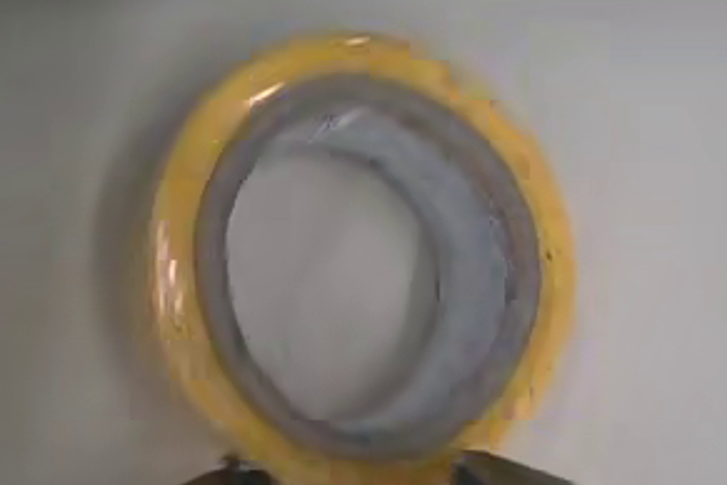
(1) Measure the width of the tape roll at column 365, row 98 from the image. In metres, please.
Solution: 0.050
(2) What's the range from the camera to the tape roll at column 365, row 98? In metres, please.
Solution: 0.113
